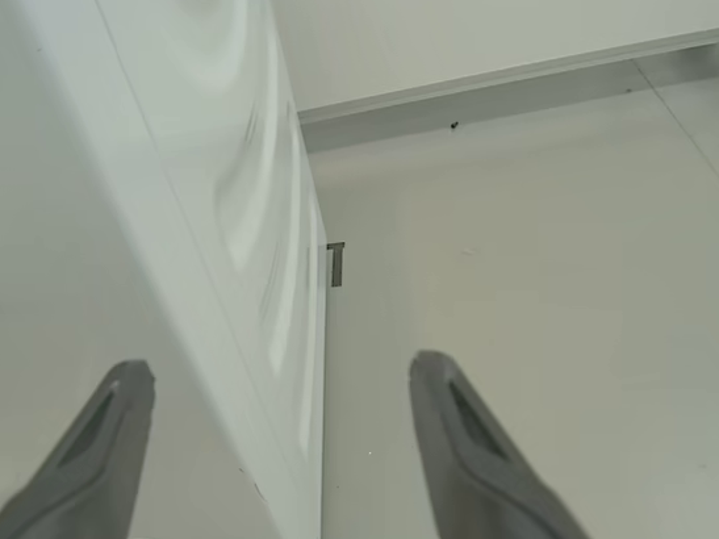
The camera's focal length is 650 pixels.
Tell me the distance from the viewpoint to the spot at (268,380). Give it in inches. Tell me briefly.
The camera sees the spot at (268,380) at a depth of 16.2 inches.

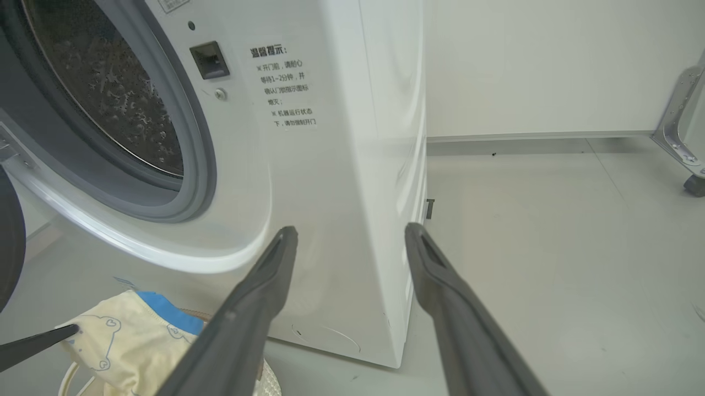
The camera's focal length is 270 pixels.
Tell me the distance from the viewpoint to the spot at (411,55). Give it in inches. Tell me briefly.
The camera sees the spot at (411,55) at a depth of 13.8 inches.

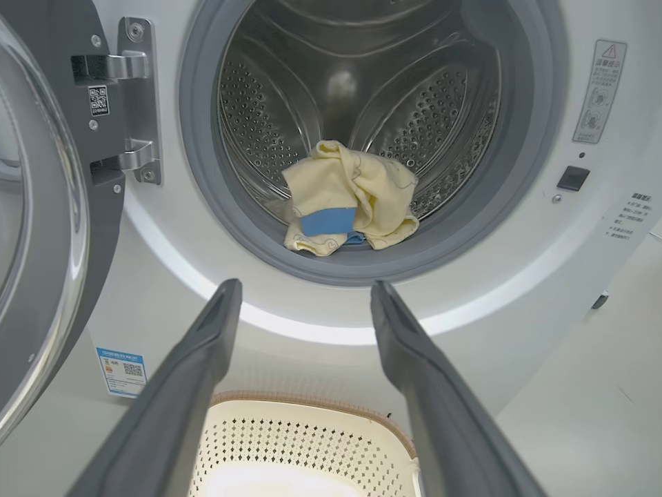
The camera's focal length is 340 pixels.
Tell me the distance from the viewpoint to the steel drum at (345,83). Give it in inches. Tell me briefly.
The camera sees the steel drum at (345,83) at a depth of 24.6 inches.

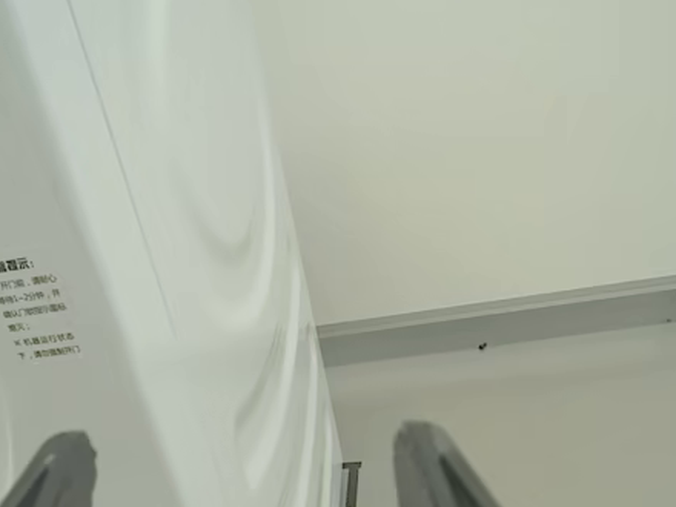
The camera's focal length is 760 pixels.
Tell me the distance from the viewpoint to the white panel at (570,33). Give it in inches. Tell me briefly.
The camera sees the white panel at (570,33) at a depth of 35.7 inches.

